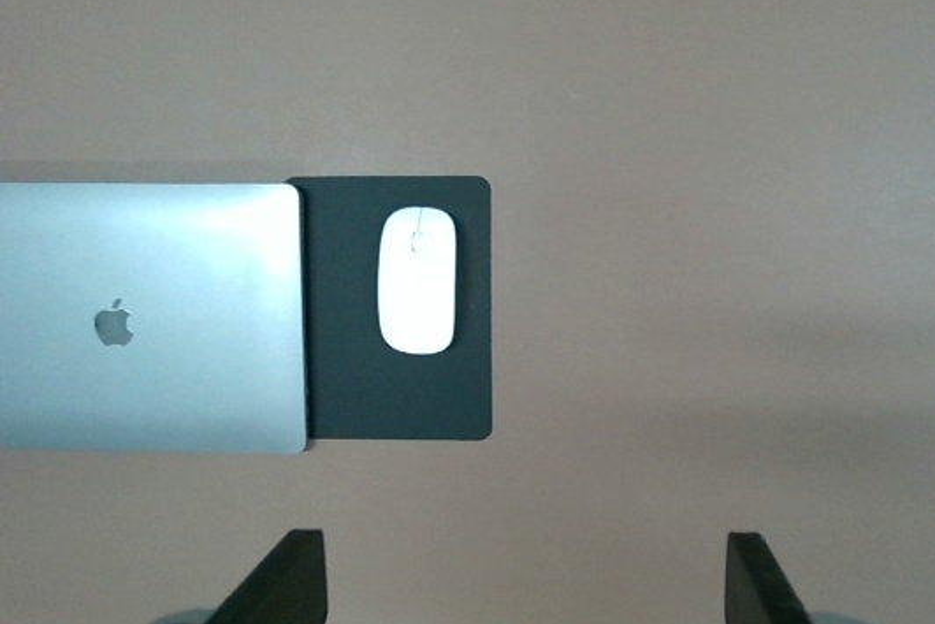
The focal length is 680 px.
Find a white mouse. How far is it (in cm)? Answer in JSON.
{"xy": [419, 232], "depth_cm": 51.6}
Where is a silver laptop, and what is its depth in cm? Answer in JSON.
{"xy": [153, 319], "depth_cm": 52.7}
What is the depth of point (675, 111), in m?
0.519
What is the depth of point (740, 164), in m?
0.522
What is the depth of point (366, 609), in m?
0.555
